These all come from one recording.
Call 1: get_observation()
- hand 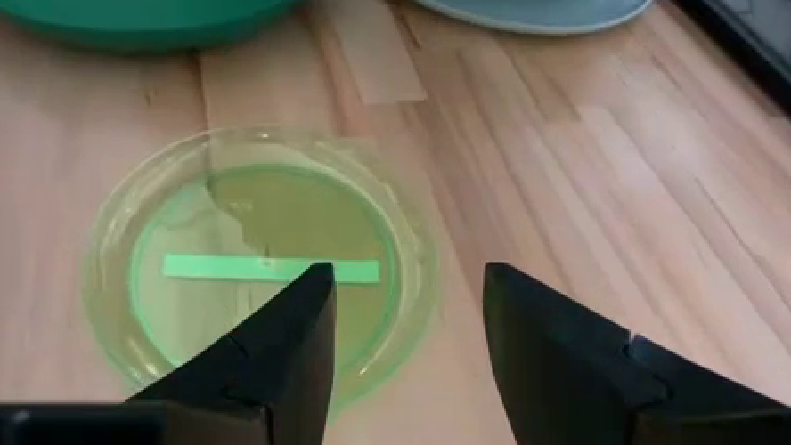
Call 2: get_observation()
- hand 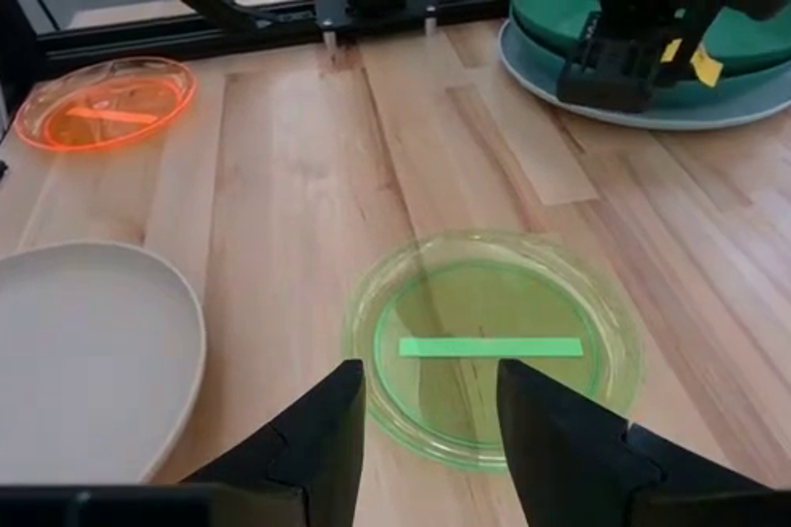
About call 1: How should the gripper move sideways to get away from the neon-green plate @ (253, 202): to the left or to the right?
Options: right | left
right
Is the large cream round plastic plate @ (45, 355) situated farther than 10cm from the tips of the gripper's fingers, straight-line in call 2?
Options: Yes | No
Yes
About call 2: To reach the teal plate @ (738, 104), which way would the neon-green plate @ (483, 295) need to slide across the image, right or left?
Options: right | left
right
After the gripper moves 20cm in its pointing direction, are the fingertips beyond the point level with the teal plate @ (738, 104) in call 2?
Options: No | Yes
No
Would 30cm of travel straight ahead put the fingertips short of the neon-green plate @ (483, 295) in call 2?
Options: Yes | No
No
